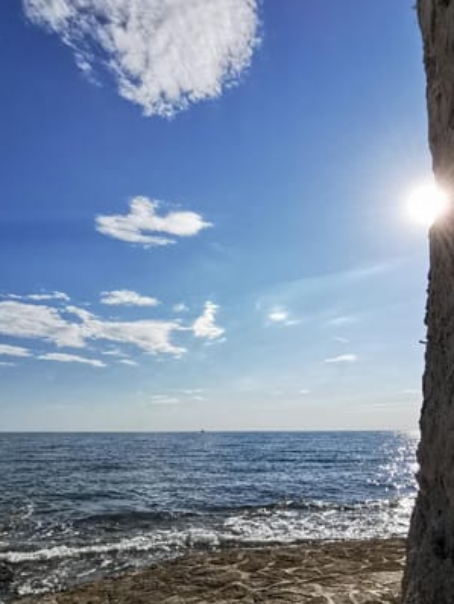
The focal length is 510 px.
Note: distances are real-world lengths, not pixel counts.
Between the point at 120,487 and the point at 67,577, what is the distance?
60.2 ft

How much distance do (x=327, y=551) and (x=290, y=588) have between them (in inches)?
134

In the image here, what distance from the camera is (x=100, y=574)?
40.1ft

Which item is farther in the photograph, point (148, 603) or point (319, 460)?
point (319, 460)

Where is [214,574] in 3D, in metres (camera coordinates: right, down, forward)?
(-0.23, 5.39, 10.31)

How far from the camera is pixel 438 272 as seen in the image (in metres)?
3.78

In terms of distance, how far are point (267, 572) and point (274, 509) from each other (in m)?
12.8

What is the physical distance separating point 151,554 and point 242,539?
120 inches

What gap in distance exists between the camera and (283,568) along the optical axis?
408 inches

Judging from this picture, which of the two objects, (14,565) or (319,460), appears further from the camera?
(319,460)

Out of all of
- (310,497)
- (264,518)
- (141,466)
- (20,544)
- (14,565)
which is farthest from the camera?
(141,466)

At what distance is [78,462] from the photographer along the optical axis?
49.0m

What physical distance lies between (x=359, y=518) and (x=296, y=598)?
43.4 ft

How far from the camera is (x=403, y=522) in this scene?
62.6 feet

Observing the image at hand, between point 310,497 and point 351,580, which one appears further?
point 310,497

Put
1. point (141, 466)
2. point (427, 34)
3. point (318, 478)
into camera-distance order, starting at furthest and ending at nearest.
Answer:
1. point (141, 466)
2. point (318, 478)
3. point (427, 34)

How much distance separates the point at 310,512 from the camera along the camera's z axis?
2164cm

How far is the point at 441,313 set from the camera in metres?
3.58

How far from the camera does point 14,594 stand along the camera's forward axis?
36.1 feet

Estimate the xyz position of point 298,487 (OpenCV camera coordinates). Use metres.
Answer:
(4.32, 11.16, 31.02)

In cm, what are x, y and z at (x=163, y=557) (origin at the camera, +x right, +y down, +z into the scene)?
(-164, 664, 1353)

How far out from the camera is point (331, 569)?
1019 cm

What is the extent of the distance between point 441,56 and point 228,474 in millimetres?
38523
